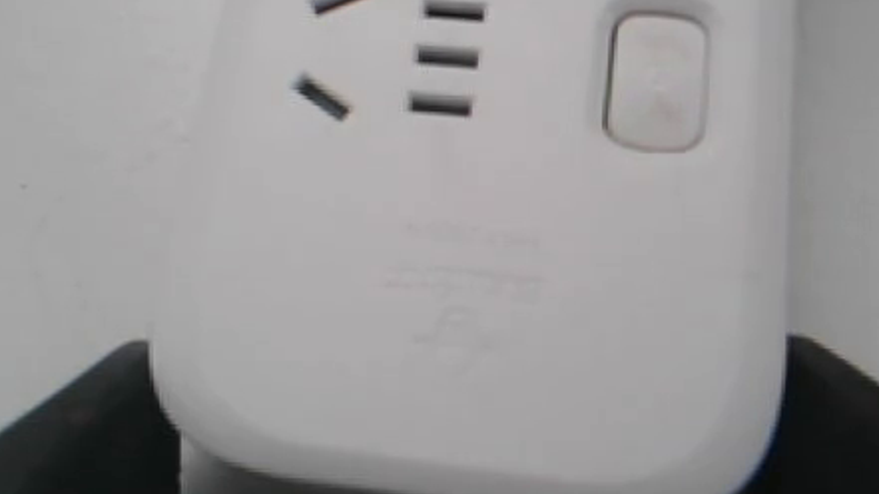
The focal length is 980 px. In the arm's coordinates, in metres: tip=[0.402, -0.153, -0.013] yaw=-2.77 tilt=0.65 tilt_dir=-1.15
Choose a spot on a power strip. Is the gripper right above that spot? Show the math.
Power strip: pixel (477, 273)
Spot straight below the gripper: (472, 450)
Error right in the picture ≈ 0.001 m
Error up in the picture ≈ 0.017 m
Picture right, in the arm's axes = (cos(yaw), sin(yaw)) = (cos(-2.77), sin(-2.77)) = (-0.932, -0.363)
Picture up, in the arm's axes = (-sin(yaw), cos(yaw)) = (0.363, -0.932)
Move = error right · picture right + error up · picture up = 0.001 · (-0.932, -0.363) + 0.017 · (0.363, -0.932) = (0.005, -0.016) m
Target = tip + move = (0.402, -0.153) + (0.005, -0.016) = (0.407, -0.169) m
Distance to move = √(0.005² + (-0.016)²) = 0.017 m
Lined up (within 0.02 m)? 0.017 < 0.02, so yes
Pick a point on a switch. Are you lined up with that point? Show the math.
Switch: pixel (654, 112)
Spot straight below the gripper: (472, 450)
Error right in the picture ≈ 0.021 m
Error up in the picture ≈ 0.035 m
Picture right, in the arm's axes = (cos(yaw), sin(yaw)) = (cos(-2.77), sin(-2.77)) = (-0.932, -0.363)
Picture up, in the arm's axes = (-sin(yaw), cos(yaw)) = (0.363, -0.932)
Move = error right · picture right + error up · picture up = 0.021 · (-0.932, -0.363) + 0.035 · (0.363, -0.932) = (-0.007, -0.040) m
Target = tip + move = (0.402, -0.153) + (-0.007, -0.040) = (0.395, -0.193) m
Distance to move = √((-0.007)² + (-0.040)²) = 0.041 m
Lined up (within 0.02 m)? 0.041 ≥ 0.02, so no
